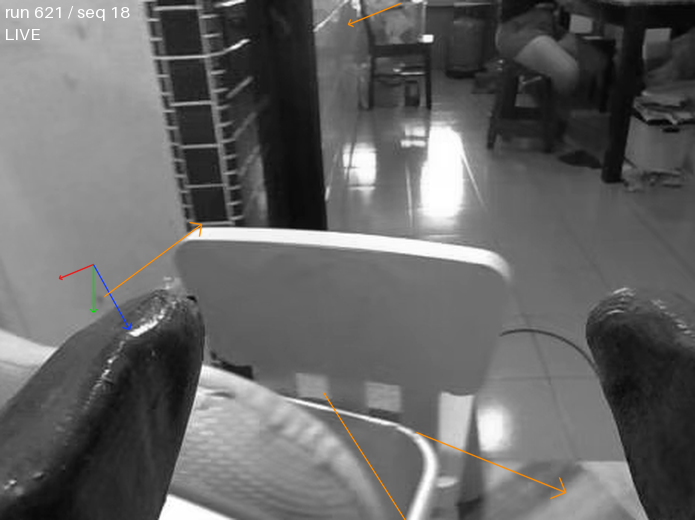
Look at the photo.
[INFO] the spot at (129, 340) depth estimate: 7.6 centimeters
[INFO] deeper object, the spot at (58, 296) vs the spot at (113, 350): the spot at (58, 296)
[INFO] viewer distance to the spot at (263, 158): 92.0 centimeters
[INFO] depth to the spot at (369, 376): 71.5 centimeters
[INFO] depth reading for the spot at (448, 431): 77.9 centimeters
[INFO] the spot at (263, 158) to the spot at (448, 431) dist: 46.7 centimeters
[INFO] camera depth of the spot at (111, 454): 6.5 centimeters
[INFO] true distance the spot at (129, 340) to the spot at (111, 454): 1.5 centimeters
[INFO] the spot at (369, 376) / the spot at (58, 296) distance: 49.3 centimeters
